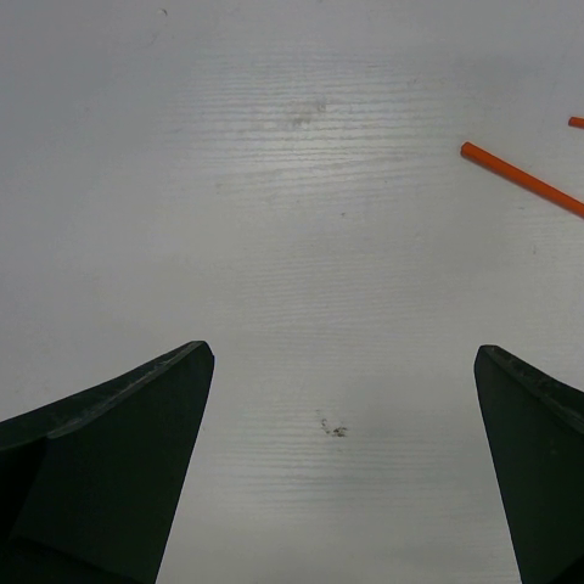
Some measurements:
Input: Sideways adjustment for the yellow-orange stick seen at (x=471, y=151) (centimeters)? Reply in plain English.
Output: Best guess: 6.8 centimeters right.
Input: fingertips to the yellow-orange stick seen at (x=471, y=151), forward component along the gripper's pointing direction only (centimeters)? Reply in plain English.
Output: Something like 15.3 centimeters.
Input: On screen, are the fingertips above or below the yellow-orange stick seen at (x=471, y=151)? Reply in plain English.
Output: In the image, the fingertips are below the yellow-orange stick seen at (x=471, y=151).
